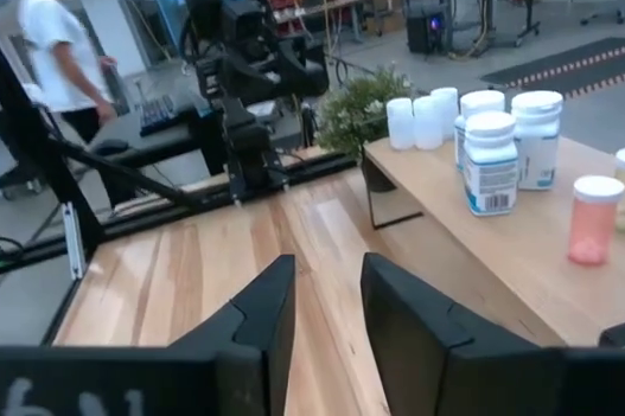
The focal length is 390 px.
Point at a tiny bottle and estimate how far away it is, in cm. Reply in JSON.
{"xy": [598, 190], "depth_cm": 25.6}
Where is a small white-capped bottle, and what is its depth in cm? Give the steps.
Pixel: (490, 160)
Edges: (490, 112), (490, 215)
Apparent size = 215 - 112 = 103 px
Real size: about 9.3 cm
Depth = focal length * real size / apparent size = 390 * 9.3 / 103 = 35.2 cm
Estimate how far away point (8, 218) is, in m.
3.260
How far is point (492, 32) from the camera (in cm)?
469.8
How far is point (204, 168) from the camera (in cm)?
118.8
